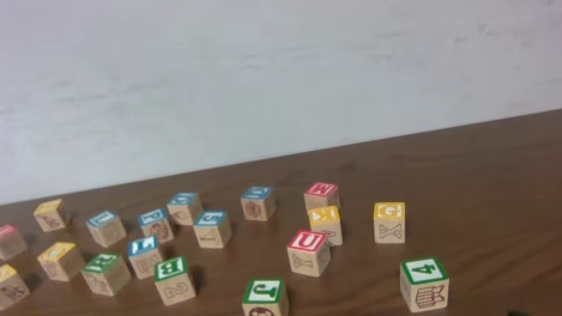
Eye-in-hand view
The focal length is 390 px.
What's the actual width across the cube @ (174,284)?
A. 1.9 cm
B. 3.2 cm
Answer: B.
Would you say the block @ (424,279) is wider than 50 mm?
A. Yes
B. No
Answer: B.
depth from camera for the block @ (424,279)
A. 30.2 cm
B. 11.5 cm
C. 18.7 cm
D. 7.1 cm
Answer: A.
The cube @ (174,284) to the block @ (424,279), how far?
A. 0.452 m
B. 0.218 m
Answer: B.
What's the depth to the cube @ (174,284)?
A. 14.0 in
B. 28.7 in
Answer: A.
